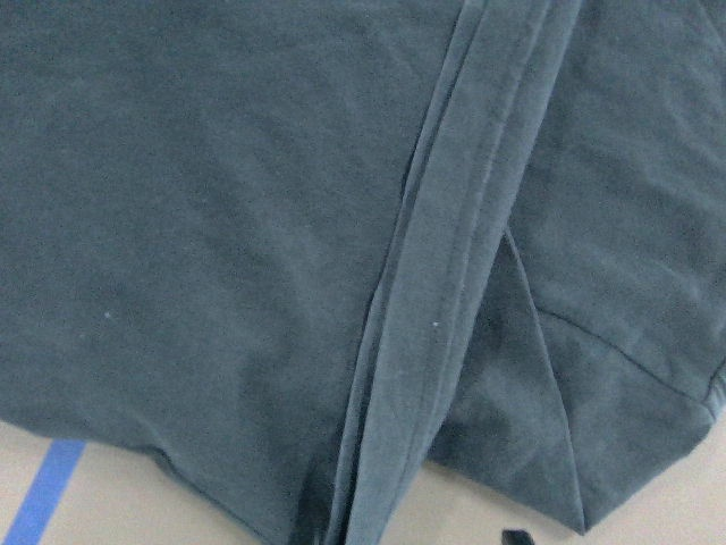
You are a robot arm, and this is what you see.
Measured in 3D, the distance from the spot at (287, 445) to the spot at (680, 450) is 0.143 m.
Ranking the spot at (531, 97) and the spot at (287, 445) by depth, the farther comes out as the spot at (531, 97).
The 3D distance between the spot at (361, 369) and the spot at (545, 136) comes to 0.113 m.
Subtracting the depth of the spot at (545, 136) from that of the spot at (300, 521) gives -0.039 m.
